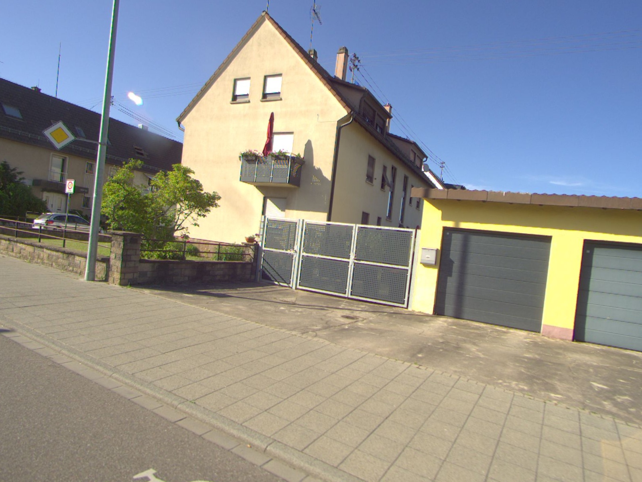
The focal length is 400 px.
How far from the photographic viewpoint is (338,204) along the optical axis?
17116mm

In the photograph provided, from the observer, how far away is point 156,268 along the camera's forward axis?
9165mm

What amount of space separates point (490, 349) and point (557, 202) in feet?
11.7

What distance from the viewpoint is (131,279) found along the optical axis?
8555 mm

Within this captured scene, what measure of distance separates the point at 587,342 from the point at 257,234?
1031cm

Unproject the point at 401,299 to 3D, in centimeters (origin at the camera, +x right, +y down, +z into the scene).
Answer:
(209, 145, 1025)

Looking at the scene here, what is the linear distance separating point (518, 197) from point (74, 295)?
29.4ft

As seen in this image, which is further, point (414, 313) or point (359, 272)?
point (359, 272)

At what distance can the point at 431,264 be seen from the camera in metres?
9.67

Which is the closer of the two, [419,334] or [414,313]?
[419,334]

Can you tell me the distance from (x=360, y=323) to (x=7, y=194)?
2854cm

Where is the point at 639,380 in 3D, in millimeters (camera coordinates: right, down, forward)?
(4640, 1958, 5677)

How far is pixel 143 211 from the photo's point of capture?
14645mm

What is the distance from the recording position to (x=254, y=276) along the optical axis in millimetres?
12347

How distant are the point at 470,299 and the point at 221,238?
1264 centimetres

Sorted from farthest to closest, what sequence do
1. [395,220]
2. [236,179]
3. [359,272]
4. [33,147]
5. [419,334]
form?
1. [33,147]
2. [395,220]
3. [236,179]
4. [359,272]
5. [419,334]

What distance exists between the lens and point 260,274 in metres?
12.3

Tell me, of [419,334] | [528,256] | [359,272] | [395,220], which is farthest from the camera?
[395,220]

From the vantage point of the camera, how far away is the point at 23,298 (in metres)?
6.50

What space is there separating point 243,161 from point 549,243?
487 inches

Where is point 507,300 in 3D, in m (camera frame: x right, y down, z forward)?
(4.34, 1.33, 9.15)

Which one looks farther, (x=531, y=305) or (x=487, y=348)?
(x=531, y=305)

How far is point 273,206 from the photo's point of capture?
58.0 ft
